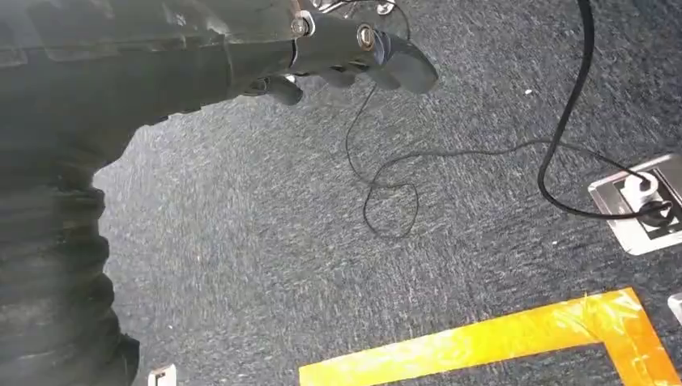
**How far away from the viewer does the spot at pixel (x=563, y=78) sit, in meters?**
0.580 meters

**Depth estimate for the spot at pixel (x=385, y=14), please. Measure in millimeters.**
841 millimeters

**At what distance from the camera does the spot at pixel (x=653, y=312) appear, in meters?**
0.431 meters

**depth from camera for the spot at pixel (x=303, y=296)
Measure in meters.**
0.756 meters

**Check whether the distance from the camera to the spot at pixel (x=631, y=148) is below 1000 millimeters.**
yes

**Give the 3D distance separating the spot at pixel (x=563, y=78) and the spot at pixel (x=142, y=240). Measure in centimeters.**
127.1 centimeters

